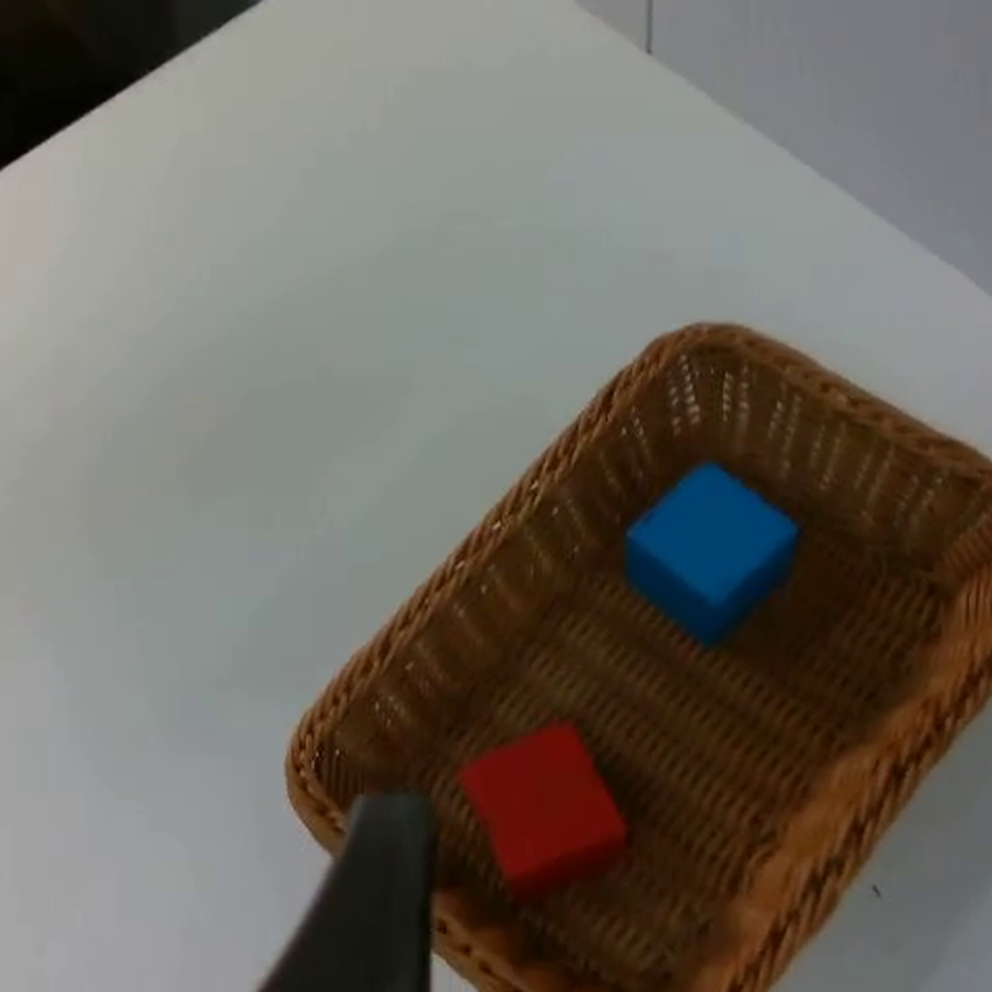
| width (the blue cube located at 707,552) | 6 centimeters |
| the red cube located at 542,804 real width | 5 centimeters |
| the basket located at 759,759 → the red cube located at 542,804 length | 11 centimeters |
